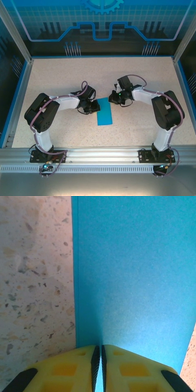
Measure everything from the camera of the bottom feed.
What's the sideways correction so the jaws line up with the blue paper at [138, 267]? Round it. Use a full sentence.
The left/right displacement of the blue paper at [138, 267] relative to the tool tip is 2 centimeters to the right.
